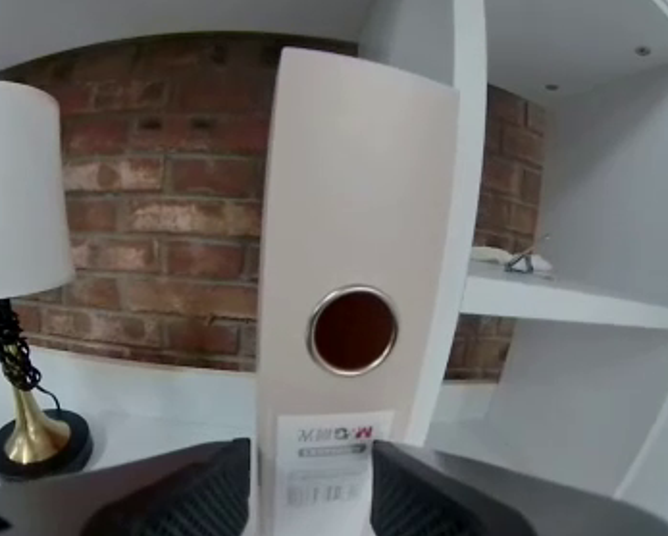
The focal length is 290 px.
Checking the binder at (x=355, y=191) against the brick wall at (x=151, y=191), the one with less depth is the binder.
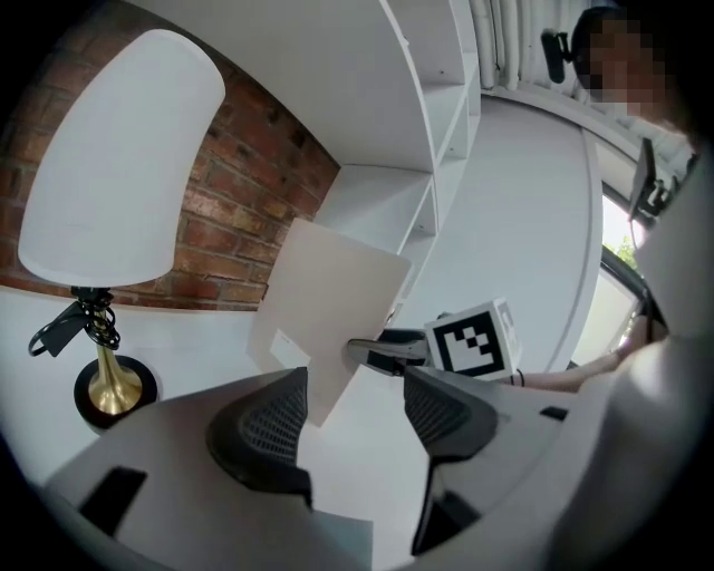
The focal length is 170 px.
Checking the spot at pixel (x=259, y=316) against the binder at (x=335, y=300), the one with less depth is the binder at (x=335, y=300).
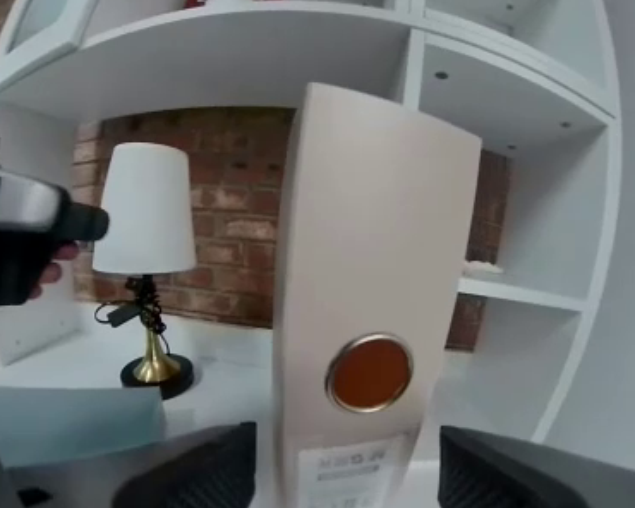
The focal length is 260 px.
Checking the spot at pixel (x=206, y=325) against the spot at pixel (x=546, y=428), the one with less depth is the spot at pixel (x=546, y=428).
